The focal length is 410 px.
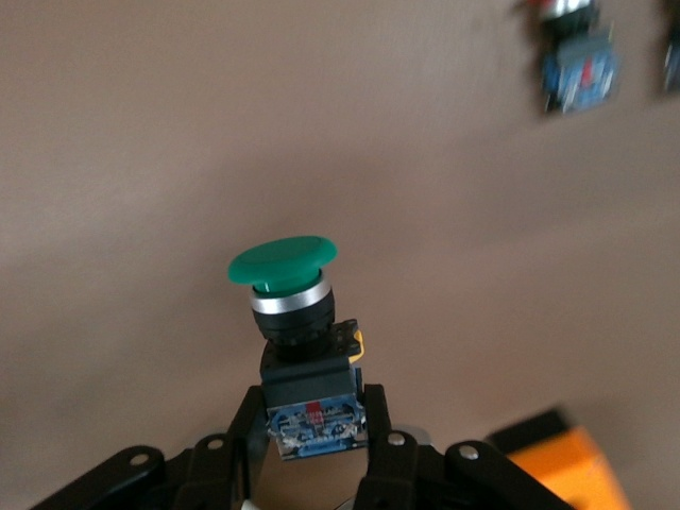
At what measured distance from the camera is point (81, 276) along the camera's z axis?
0.34 meters

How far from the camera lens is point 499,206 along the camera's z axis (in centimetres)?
30.6

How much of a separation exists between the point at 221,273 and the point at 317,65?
173mm

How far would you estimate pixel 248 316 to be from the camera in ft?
1.13

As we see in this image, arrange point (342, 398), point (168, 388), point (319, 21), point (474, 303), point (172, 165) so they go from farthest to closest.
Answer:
point (168, 388) > point (474, 303) > point (172, 165) > point (319, 21) > point (342, 398)

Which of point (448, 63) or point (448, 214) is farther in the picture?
point (448, 214)

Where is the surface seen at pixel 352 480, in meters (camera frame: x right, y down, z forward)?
(0.009, 0.217, 0.396)

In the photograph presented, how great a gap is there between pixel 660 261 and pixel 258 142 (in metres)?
0.32

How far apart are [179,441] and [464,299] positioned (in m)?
0.30

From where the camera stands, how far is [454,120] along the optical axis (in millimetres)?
287

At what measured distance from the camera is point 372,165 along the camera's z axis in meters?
0.30

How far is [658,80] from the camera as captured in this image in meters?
0.27

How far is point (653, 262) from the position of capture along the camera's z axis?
1.036 ft

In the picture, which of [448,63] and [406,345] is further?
[406,345]

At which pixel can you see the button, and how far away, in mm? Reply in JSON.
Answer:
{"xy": [284, 267], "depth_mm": 141}

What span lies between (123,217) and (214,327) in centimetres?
11.4

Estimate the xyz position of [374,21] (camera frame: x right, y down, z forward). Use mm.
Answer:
(21, -155, 269)

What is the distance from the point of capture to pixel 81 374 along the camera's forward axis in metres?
0.37
